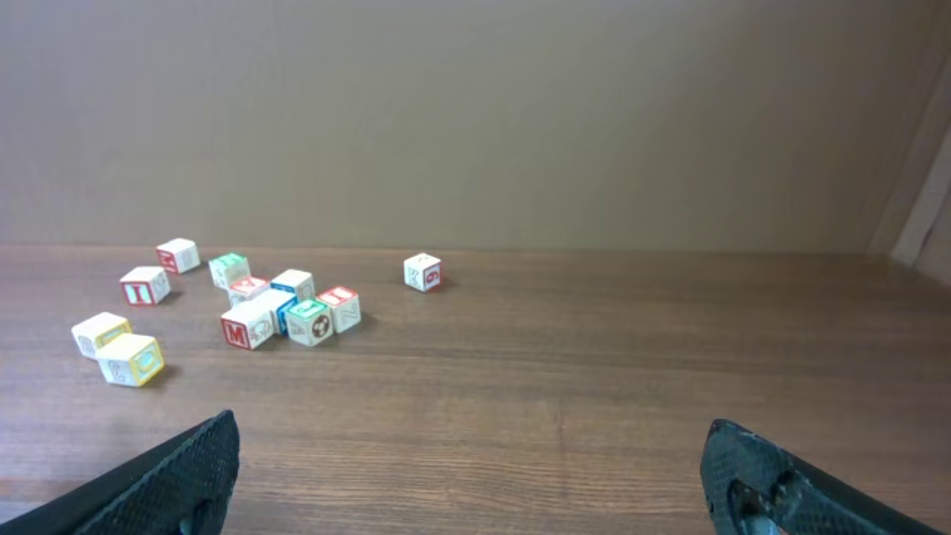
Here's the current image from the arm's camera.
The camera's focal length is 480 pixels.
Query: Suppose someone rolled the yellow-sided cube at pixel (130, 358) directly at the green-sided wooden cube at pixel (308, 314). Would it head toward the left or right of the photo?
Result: right
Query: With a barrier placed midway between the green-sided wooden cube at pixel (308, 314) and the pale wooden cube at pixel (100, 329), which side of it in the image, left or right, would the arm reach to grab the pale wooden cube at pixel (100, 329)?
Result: left
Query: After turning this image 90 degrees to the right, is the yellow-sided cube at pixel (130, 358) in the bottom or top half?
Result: top
